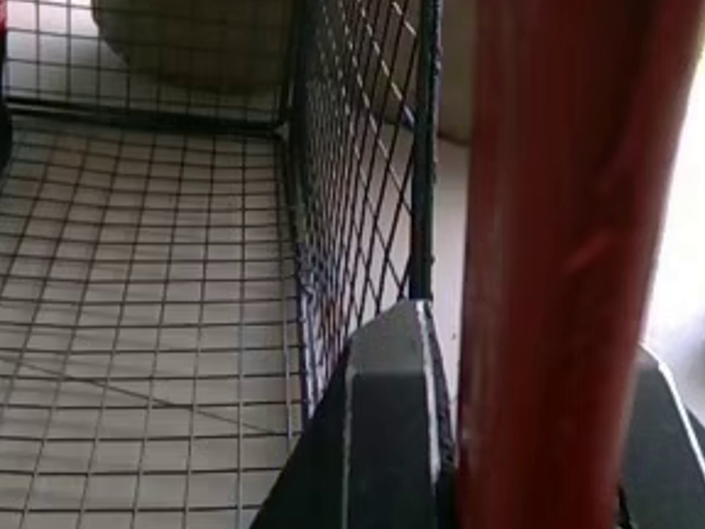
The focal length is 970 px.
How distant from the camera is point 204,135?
1.386 ft

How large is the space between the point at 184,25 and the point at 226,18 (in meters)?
0.020

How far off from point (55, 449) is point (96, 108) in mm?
202

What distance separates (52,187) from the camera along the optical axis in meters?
0.365

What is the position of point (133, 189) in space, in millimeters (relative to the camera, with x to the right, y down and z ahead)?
(-84, -29, 373)

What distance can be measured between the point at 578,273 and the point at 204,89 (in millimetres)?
396

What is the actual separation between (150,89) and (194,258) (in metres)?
0.128

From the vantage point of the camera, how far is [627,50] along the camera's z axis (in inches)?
2.02

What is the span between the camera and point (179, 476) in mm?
252

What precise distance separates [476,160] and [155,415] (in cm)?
22.3

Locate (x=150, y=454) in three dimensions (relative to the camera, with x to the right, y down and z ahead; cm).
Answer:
(-5.3, 5.0, 25.8)

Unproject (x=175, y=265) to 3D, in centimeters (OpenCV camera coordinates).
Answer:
(-6.1, 0.0, 33.5)

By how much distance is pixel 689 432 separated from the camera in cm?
7.4

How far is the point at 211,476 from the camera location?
0.833 feet

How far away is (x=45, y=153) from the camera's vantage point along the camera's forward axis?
0.386m

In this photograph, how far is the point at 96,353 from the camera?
0.289 m

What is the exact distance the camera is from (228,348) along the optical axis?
0.986 ft
